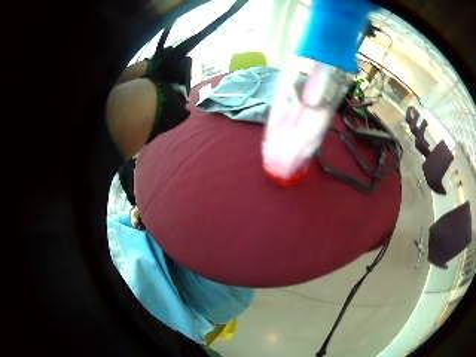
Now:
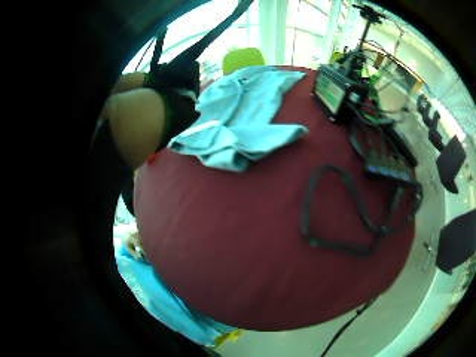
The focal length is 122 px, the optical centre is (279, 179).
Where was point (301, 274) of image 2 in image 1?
[322, 197]
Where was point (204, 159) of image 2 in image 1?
[233, 114]
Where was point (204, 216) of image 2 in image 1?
[230, 151]
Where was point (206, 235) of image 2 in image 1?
[229, 166]
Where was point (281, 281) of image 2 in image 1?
[306, 205]
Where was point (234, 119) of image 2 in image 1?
[256, 96]
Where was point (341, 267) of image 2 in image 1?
[352, 197]
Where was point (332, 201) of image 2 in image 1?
[334, 148]
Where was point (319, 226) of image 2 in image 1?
[328, 162]
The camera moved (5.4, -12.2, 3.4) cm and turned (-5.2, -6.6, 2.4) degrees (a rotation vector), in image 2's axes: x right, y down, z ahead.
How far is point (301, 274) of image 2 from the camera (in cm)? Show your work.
In image 1: (322, 197)
Lens distortion: too large to triangulate
Estimated depth ≈ 13.2 cm
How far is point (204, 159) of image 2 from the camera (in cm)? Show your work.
In image 1: (233, 114)
Lens distortion: too large to triangulate
Estimated depth ≈ 19.0 cm
